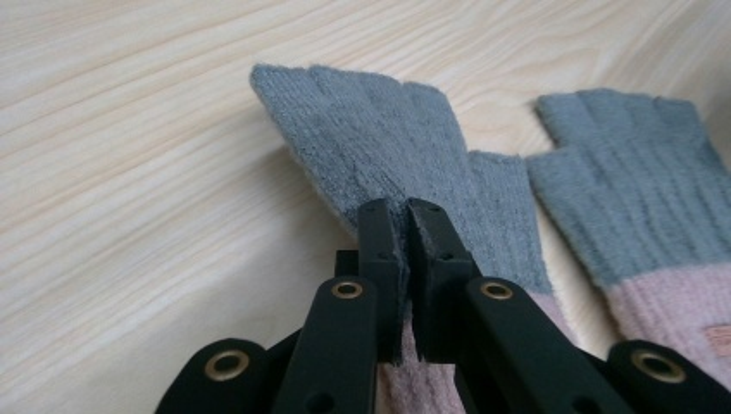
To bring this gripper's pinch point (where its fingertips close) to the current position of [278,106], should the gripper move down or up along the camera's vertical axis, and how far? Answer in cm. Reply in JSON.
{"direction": "up", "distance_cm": 4.4}

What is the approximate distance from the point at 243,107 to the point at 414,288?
4.67 inches

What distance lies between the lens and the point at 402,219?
118mm

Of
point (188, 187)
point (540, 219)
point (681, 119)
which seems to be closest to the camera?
point (188, 187)

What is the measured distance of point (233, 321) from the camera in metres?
0.128

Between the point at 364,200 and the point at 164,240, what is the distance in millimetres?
75

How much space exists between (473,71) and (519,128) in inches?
1.61

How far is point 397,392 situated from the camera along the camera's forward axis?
0.096 meters

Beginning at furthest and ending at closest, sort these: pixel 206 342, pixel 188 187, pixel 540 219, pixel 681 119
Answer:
pixel 681 119, pixel 540 219, pixel 188 187, pixel 206 342

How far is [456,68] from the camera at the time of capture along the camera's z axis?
20.1cm

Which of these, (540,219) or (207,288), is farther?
(540,219)

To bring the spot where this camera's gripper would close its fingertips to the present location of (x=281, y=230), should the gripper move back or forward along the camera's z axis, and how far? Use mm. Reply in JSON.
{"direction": "forward", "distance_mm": 31}

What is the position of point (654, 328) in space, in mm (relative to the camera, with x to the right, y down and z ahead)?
(100, 42, 128)

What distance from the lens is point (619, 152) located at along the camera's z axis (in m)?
0.184

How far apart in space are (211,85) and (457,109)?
118 millimetres

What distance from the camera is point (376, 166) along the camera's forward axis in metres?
0.134

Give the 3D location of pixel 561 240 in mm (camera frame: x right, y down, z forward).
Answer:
(87, 15, 165)

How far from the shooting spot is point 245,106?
0.544ft

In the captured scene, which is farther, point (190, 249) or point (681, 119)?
point (681, 119)

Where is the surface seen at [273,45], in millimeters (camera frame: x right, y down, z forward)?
(-46, -80, 184)

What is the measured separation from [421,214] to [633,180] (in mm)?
136

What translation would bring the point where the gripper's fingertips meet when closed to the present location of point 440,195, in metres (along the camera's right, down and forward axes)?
(0.020, -0.012, 0.033)

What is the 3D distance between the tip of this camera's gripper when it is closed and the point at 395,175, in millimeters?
29

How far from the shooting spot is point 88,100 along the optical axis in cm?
15.3

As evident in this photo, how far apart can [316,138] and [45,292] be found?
102 millimetres

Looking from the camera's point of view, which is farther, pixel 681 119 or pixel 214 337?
pixel 681 119

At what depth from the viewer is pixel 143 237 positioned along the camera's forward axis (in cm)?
13.4
